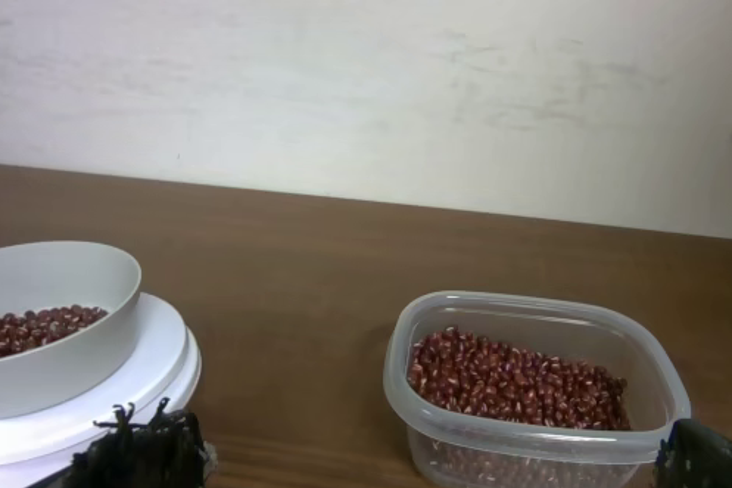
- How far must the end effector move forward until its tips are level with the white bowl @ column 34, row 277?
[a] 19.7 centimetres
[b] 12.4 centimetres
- [a] 19.7 centimetres
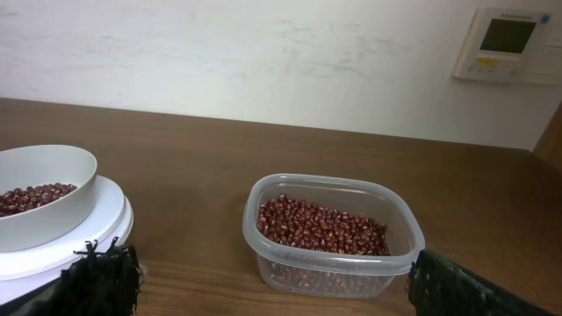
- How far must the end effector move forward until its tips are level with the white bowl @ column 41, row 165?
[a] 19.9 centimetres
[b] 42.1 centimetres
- [a] 19.9 centimetres
